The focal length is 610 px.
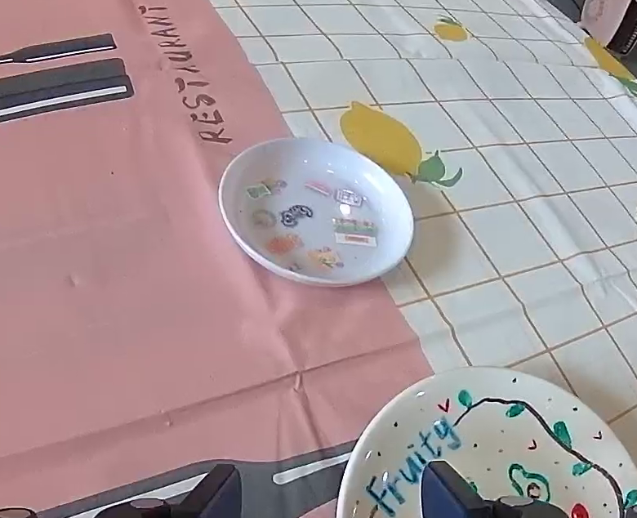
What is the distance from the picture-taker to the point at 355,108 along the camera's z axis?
1.290 ft

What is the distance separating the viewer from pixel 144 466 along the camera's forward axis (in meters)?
0.22

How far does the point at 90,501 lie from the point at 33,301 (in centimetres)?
9.5

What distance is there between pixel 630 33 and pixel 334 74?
5.122 ft

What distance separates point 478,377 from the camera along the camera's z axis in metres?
0.25

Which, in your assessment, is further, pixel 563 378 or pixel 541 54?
pixel 541 54

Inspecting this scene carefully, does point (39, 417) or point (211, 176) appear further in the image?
point (211, 176)

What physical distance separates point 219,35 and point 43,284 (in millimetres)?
234

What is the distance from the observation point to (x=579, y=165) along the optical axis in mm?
422

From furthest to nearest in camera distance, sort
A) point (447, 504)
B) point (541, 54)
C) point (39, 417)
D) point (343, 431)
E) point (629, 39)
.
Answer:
point (629, 39)
point (541, 54)
point (343, 431)
point (39, 417)
point (447, 504)

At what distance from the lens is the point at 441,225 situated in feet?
1.12

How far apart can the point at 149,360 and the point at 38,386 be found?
49 mm

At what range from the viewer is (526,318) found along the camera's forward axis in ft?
1.03

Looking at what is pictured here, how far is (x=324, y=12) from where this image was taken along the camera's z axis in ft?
1.54

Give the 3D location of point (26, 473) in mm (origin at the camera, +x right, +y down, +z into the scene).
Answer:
(-113, 79, 204)

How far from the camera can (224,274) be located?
0.28 m

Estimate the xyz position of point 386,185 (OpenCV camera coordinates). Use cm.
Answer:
(3.7, -4.1, 33.0)

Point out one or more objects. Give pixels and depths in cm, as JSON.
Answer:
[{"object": "bowl", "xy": [318, 222], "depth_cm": 31.5}, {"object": "plate", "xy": [492, 440], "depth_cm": 24.5}]
